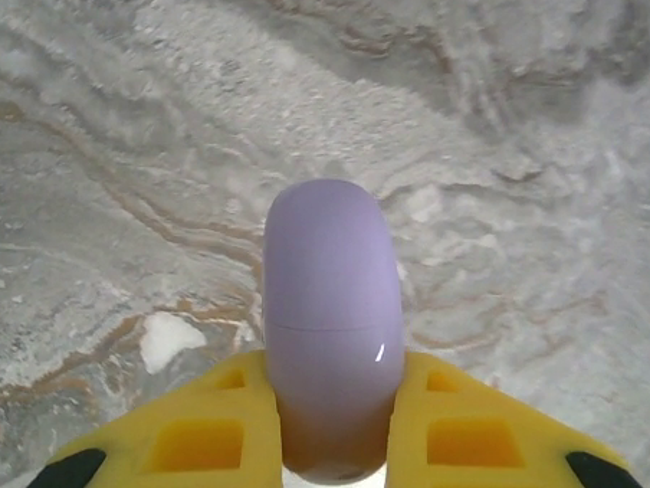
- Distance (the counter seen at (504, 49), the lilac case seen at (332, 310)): 29.6 centimetres.
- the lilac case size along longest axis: 4.3 centimetres.
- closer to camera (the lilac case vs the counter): The lilac case.
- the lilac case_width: 1.9 centimetres.
